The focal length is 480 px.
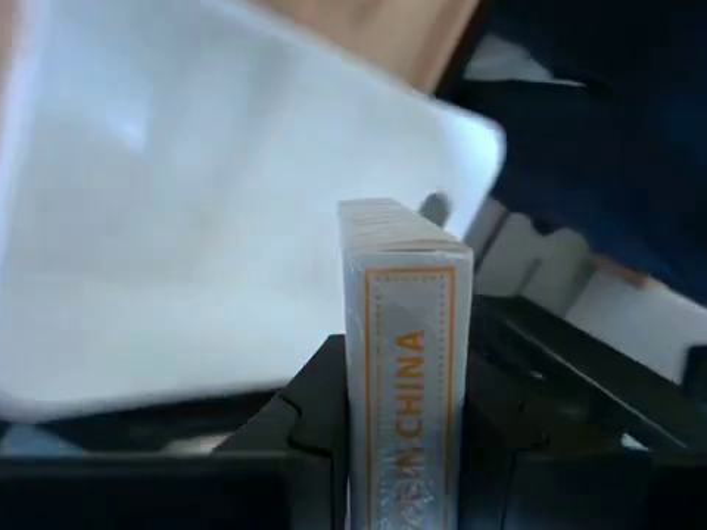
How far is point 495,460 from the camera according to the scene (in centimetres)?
6.1

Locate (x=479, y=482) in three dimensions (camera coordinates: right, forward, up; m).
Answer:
(0.018, 0.067, -0.031)

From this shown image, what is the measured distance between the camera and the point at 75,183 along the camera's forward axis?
192mm

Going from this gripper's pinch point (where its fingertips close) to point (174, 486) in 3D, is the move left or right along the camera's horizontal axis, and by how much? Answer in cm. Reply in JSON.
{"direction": "left", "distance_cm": 2.2}

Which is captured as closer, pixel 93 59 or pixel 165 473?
pixel 165 473

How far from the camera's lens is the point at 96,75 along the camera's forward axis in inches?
7.10

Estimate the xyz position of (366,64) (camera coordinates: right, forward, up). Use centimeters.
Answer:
(0.7, 26.0, 10.9)

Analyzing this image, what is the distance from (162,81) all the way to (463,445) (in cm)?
18.6

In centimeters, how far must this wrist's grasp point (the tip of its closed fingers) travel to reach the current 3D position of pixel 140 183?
15.3

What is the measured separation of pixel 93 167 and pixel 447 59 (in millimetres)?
210

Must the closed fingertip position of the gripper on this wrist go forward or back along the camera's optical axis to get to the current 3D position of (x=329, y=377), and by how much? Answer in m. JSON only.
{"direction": "back", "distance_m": 0.028}

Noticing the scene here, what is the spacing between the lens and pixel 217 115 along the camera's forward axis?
0.213m

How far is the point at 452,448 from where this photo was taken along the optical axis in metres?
0.074

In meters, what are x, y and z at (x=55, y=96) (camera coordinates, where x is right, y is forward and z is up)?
(-0.111, 0.175, 0.063)

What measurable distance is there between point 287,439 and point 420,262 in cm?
3.0

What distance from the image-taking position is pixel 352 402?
0.074 m

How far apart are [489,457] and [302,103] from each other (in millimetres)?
196

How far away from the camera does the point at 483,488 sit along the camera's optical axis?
6.5 centimetres

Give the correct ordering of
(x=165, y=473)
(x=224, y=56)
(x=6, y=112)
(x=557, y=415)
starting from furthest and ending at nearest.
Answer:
(x=224, y=56) → (x=6, y=112) → (x=557, y=415) → (x=165, y=473)

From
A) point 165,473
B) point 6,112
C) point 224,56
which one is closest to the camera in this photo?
point 165,473

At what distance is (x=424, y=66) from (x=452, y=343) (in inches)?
9.91

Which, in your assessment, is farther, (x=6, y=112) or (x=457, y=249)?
(x=6, y=112)

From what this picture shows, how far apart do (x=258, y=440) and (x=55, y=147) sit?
0.575 ft

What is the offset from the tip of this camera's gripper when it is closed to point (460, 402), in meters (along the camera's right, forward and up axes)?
(0.008, -0.037, -0.001)

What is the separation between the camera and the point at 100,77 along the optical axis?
181 millimetres

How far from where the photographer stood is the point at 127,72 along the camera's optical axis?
0.610ft

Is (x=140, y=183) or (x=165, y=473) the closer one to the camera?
(x=165, y=473)
